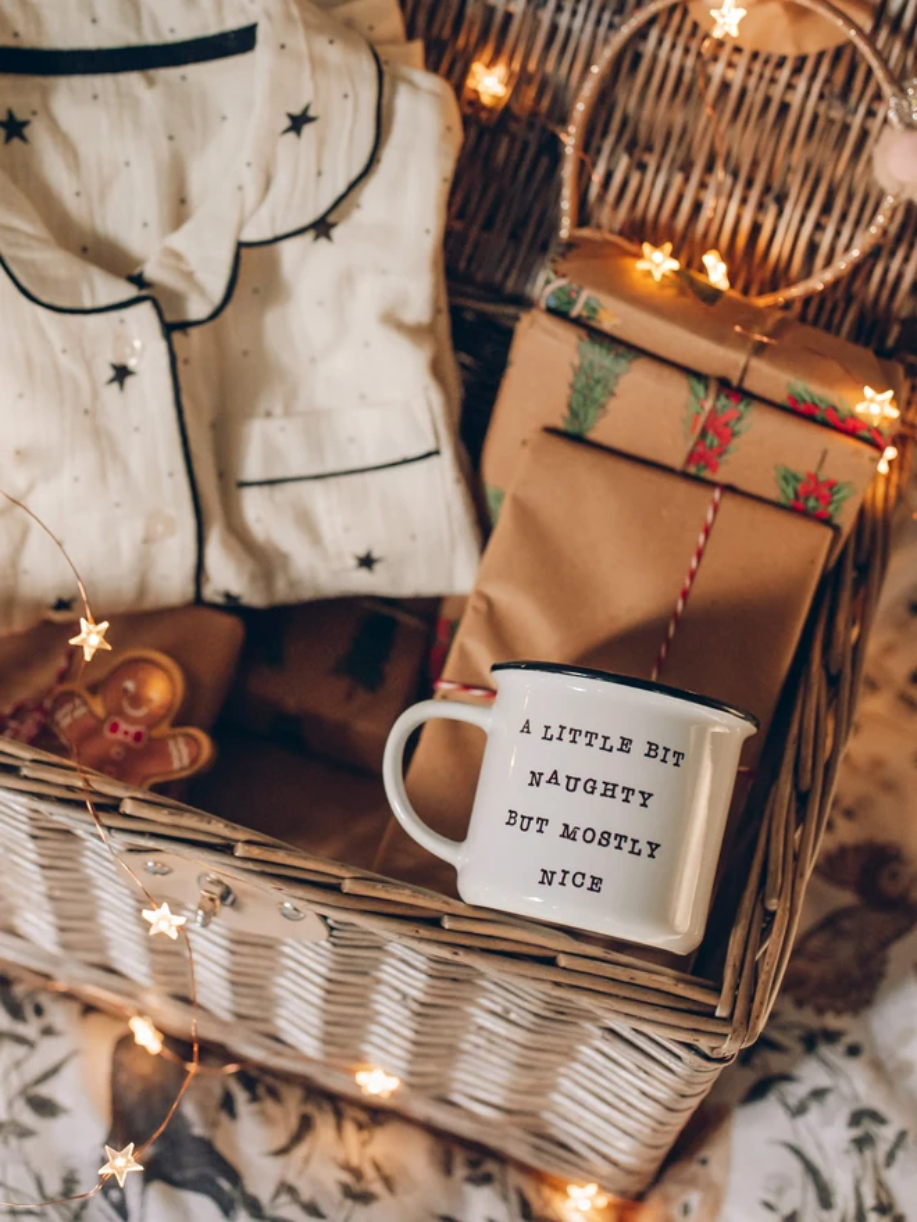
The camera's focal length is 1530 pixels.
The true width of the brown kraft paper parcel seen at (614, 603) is 6.4 in.
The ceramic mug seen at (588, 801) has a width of 4.7 in.
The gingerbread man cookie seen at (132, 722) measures 2.8 in across.
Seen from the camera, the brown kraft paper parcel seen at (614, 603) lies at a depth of 25.0 in.
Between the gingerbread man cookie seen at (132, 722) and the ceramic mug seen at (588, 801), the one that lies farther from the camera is the gingerbread man cookie.
